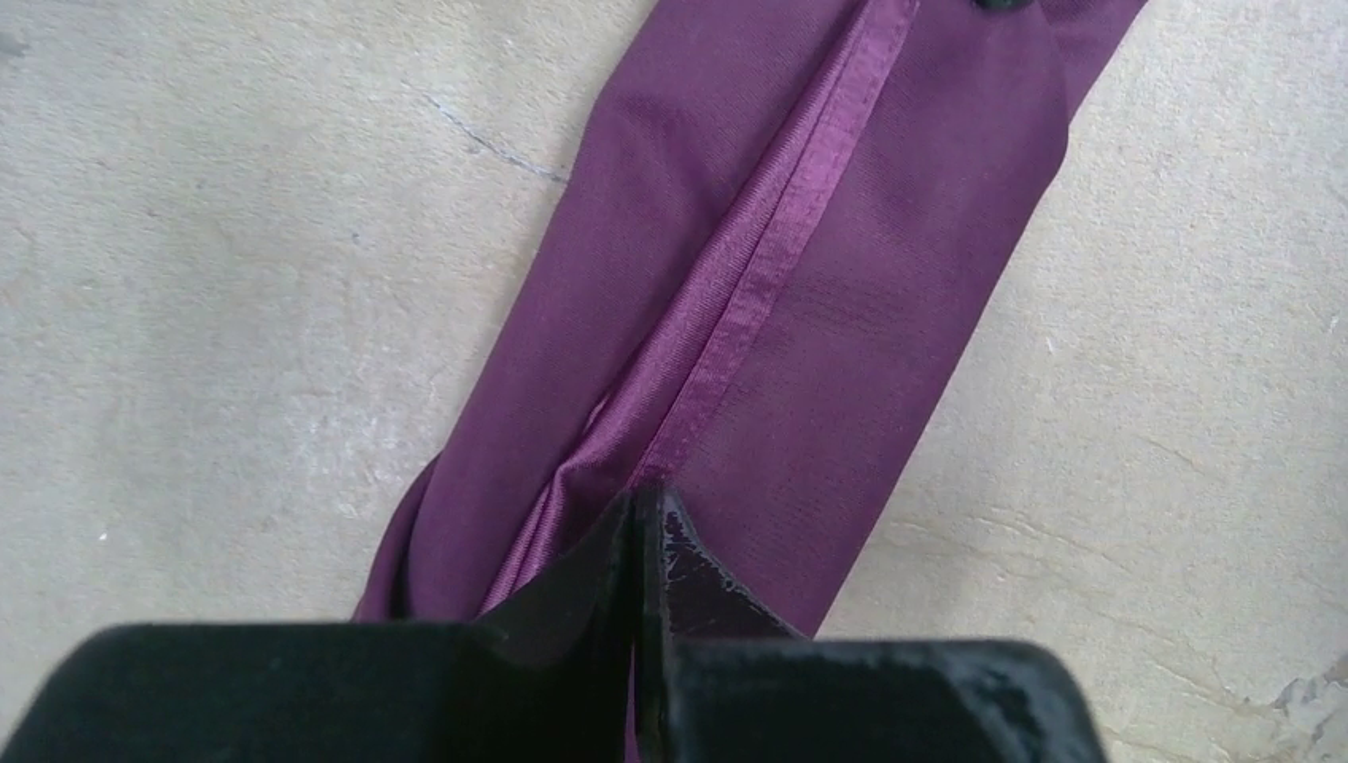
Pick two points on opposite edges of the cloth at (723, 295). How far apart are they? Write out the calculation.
Real size ≈ 9.9 cm
Edges: (557, 210), (934, 404)
Size in pixels = √((934 - 557)² + (404 - 210)²) = 424 px
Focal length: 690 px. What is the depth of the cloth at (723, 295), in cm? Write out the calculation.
Distance = focal length · real size / size in pixels = 690 · 9.9 / 424 = 16.1 cm
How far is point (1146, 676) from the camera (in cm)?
19.2
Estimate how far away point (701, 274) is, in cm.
14.8
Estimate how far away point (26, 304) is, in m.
0.142
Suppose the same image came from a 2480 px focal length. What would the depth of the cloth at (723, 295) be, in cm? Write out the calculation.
Distance = focal length · real size / size in pixels = 2480 · 9.9 / 424 = 57.9 cm
